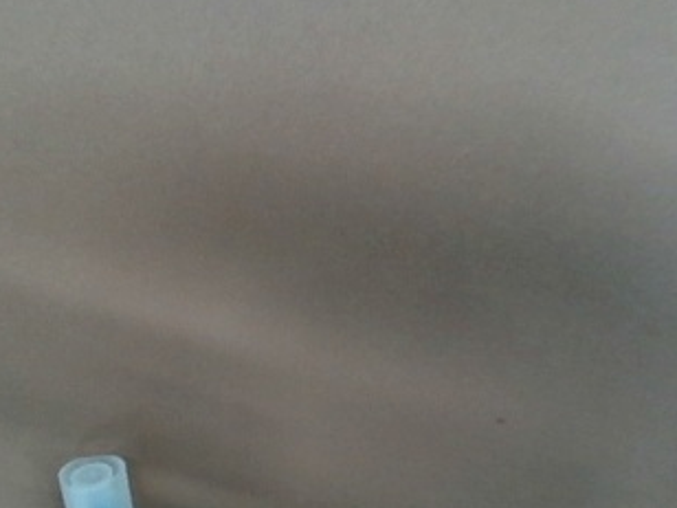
In this picture, how far from the camera is the spot at pixel (482, 218)?
Answer: 0.185 metres
How far does the spot at pixel (51, 462) lie from the point of view of this shot?
Answer: 0.199 metres
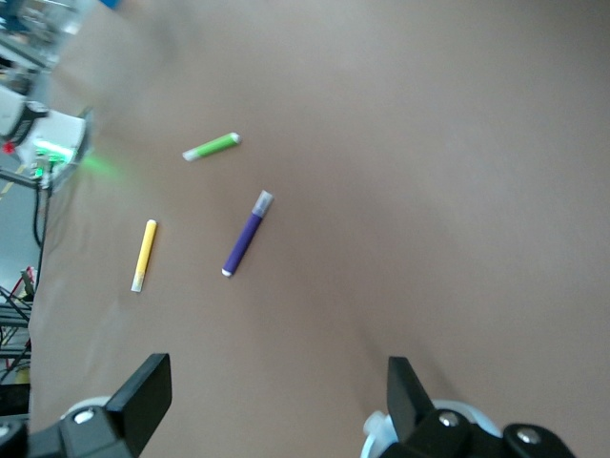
In this picture, how far from the camera is the spot at pixel (89, 106)?
Answer: 1.087 metres
How far does the spot at pixel (544, 394) lie from the point of view of this shot?
Answer: 0.290 metres
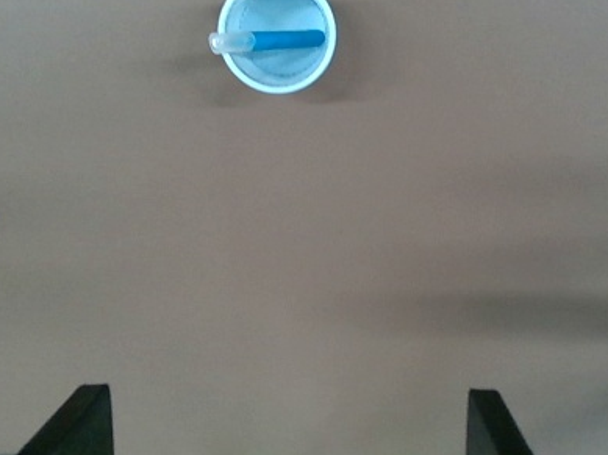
In this picture, how far from the camera is the spot at pixel (63, 252)?
Answer: 0.623 metres
How far does the spot at pixel (175, 183) lie from the point of view of this shot?
Answer: 0.596 metres
